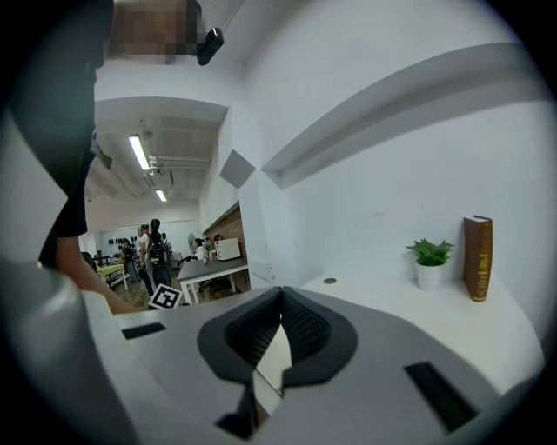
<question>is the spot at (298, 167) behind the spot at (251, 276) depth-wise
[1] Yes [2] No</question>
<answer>2</answer>
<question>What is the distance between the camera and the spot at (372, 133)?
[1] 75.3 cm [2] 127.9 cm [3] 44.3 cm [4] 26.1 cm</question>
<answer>3</answer>
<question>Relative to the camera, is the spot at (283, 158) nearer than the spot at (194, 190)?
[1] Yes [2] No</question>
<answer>1</answer>
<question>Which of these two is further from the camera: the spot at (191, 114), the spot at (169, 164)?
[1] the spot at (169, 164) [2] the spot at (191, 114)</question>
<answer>1</answer>
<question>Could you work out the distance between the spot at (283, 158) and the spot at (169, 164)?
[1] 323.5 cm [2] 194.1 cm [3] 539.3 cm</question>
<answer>1</answer>
